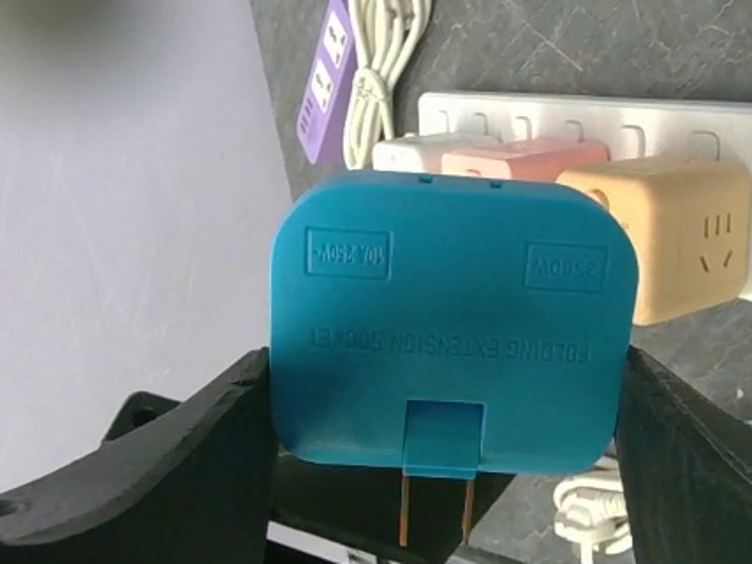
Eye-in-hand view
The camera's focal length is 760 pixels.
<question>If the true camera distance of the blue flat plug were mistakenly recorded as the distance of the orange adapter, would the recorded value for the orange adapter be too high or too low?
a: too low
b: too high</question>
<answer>a</answer>
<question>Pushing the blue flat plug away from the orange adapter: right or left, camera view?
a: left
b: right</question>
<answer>a</answer>
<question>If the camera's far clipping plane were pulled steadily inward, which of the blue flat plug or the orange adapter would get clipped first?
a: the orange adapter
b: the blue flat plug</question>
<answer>a</answer>
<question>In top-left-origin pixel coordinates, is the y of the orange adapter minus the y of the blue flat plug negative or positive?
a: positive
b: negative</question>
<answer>b</answer>
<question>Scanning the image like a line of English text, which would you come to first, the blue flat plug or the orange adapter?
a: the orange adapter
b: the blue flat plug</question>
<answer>b</answer>
